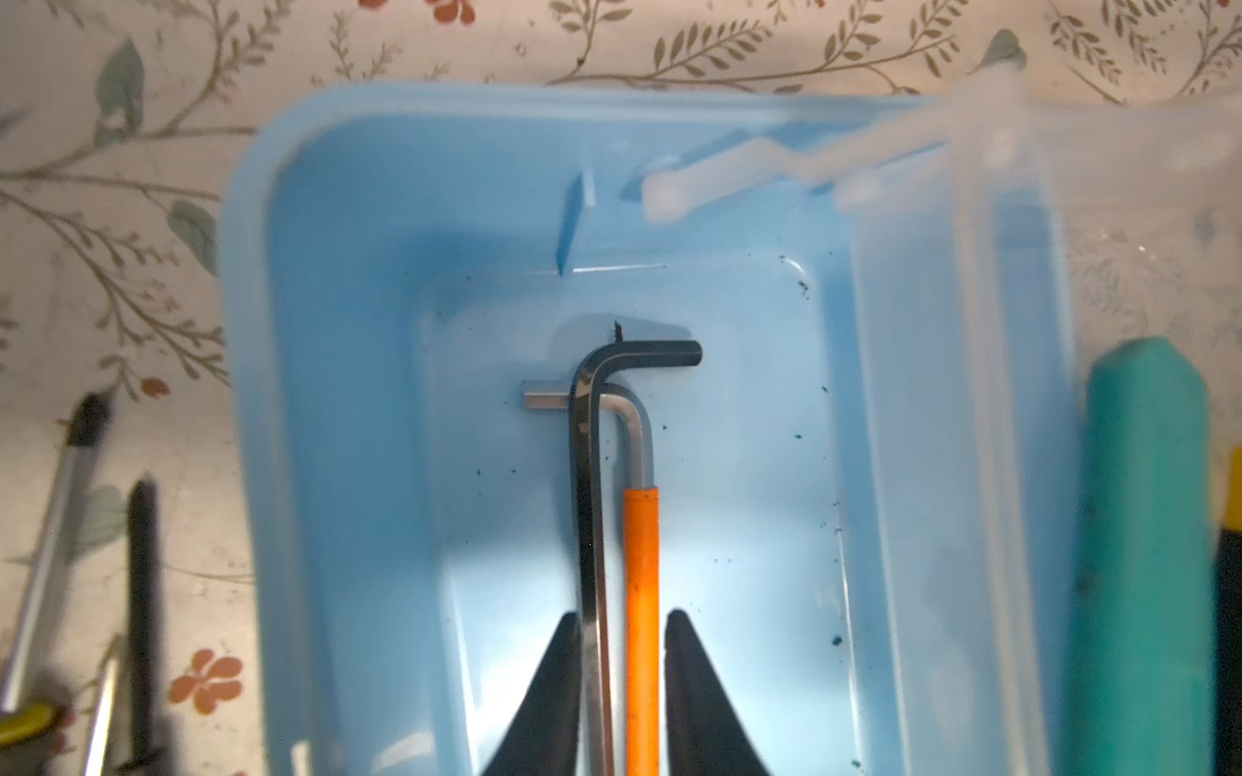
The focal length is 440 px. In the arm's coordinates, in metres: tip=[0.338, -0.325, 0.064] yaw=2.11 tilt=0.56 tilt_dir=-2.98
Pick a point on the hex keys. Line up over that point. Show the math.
Hex keys: pixel (639, 537)
Spot straight below the gripper: (587, 572)
Gap right in the picture ≈ 0.016 m
Gap up in the picture ≈ 0.010 m
Picture right, in the arm's axes = (cos(yaw), sin(yaw)) = (cos(2.11), sin(2.11)) = (-0.513, 0.858)
Picture up, in the arm's axes = (-sin(yaw), cos(yaw)) = (-0.858, -0.513)
Move = gap right × picture right + gap up × picture up = 0.016 × (-0.513, 0.858) + 0.010 × (-0.858, -0.513) = (-0.017, 0.009) m
New position = tip + move = (0.338, -0.325) + (-0.017, 0.009) = (0.321, -0.316) m
Length of the move = √((-0.017)² + 0.009²) = 0.019 m
Lined up already (within 0.02 m)? 0.019 < 0.02, so yes
